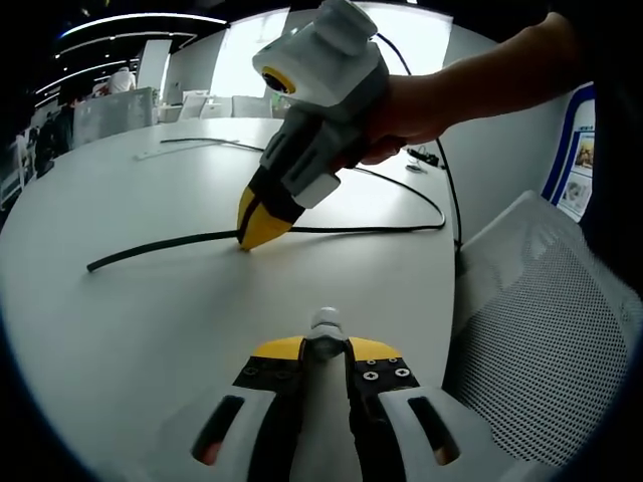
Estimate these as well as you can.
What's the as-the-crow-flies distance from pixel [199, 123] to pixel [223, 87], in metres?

3.915

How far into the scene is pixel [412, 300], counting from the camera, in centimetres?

18.4

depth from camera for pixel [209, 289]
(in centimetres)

13.8

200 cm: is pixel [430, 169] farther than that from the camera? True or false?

false

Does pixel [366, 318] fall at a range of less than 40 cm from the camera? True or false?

true

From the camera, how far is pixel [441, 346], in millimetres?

144

